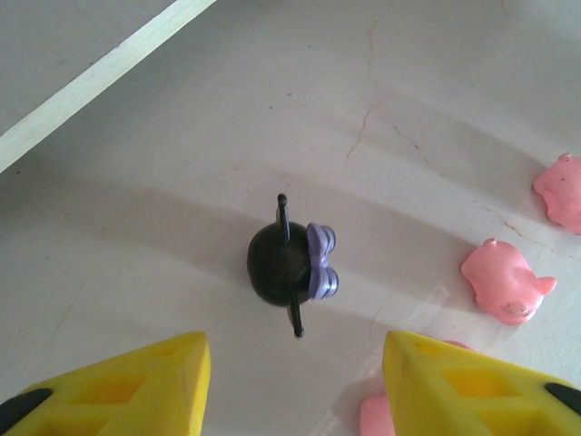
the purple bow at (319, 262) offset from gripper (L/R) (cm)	right by 0.9
